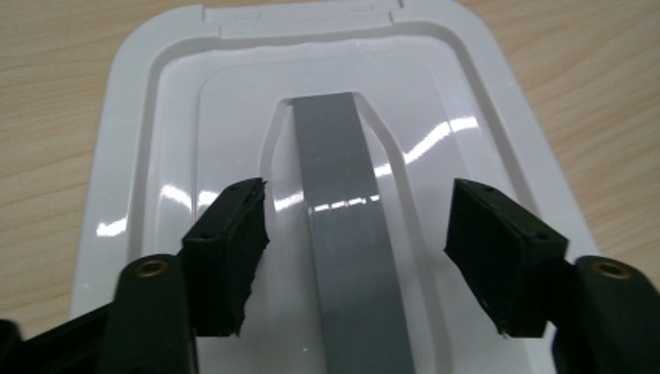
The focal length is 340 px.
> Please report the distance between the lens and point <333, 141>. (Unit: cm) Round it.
The camera is 13 centimeters from point <333, 141>.
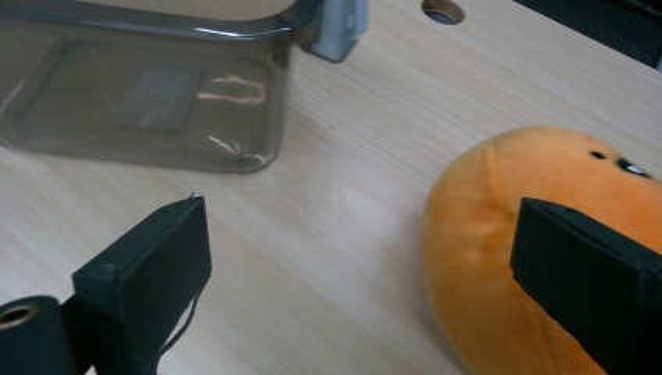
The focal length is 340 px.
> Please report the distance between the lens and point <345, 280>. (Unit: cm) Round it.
The camera is 21 centimeters from point <345, 280>.
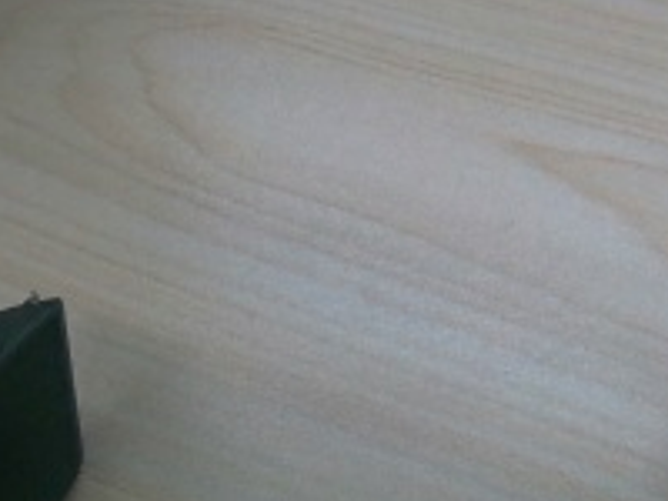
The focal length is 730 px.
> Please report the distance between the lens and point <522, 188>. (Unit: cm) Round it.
The camera is 12 centimeters from point <522, 188>.
